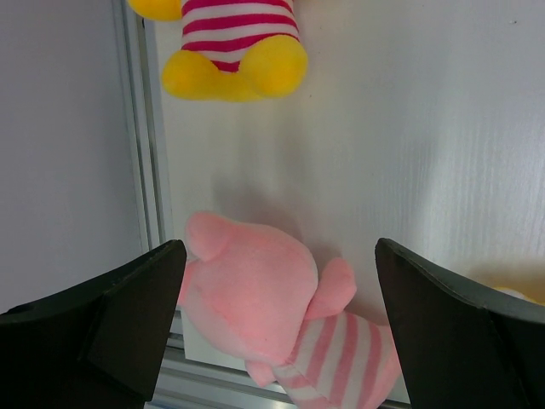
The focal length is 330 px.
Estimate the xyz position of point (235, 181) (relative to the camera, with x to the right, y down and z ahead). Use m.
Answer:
(-0.036, -0.020, 0.292)

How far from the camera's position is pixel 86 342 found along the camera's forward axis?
0.076 meters

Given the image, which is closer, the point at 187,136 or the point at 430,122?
the point at 430,122

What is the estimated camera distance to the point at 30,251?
0.268m

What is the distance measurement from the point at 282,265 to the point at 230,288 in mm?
38

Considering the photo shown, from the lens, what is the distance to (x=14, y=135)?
0.252 metres

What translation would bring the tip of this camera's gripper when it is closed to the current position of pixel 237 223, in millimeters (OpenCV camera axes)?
(-30, -6, 92)

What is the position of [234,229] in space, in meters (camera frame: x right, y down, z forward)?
(-0.030, 0.017, 0.234)

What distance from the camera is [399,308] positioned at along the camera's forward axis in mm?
120

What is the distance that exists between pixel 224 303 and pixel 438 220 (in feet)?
0.551

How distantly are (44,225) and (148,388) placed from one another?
23.2 centimetres

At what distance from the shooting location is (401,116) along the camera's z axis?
9.47 inches

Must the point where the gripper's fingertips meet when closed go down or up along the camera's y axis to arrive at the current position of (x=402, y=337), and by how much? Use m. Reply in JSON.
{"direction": "down", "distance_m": 0.028}

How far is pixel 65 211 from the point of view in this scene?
0.296 m

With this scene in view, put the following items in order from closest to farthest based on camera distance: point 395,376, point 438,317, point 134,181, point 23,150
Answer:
1. point 438,317
2. point 395,376
3. point 23,150
4. point 134,181

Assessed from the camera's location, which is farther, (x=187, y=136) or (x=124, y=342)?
(x=187, y=136)

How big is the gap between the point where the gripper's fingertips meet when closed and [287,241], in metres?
0.087

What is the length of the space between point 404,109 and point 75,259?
0.312 meters

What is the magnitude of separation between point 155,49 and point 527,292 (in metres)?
0.362

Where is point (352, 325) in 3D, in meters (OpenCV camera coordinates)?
(0.055, 0.087, 0.240)

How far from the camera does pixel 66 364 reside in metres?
0.069

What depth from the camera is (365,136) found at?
9.89 inches

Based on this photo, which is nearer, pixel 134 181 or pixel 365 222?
pixel 365 222

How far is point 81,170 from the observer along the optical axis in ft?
1.012

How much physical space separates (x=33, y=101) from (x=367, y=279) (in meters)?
0.307

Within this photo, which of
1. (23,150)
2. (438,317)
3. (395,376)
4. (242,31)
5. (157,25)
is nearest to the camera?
(438,317)

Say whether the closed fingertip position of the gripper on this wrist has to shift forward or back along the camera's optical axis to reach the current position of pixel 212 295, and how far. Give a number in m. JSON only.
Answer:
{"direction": "forward", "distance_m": 0.077}
